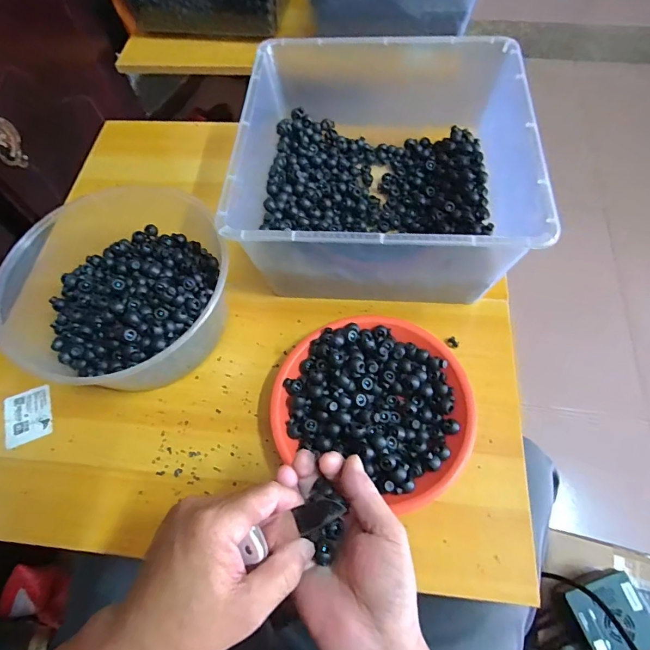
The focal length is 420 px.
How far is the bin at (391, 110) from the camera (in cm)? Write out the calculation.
Opposite edges: (216, 211), (558, 213)
Actual size ≈ 39.9 cm
Apparent size = √((558 - 216)² + (213 - 211)²) = 342 px
Depth = focal length · actual size / apparent size = 420 · 39.9 / 342 = 49.0 cm
